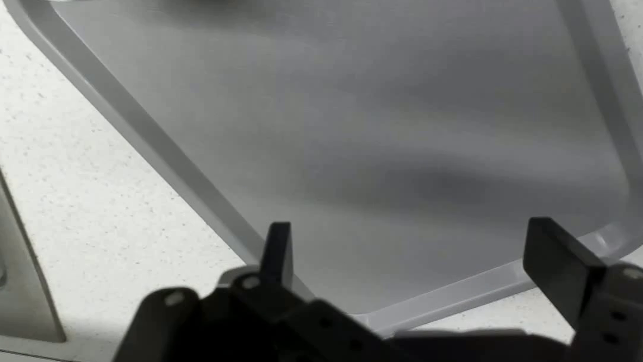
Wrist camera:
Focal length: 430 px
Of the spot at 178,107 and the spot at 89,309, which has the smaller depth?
spot at 178,107
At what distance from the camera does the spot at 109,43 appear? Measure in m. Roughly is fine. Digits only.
0.30
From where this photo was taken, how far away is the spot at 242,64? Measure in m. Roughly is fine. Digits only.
0.29
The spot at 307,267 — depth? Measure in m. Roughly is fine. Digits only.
0.39
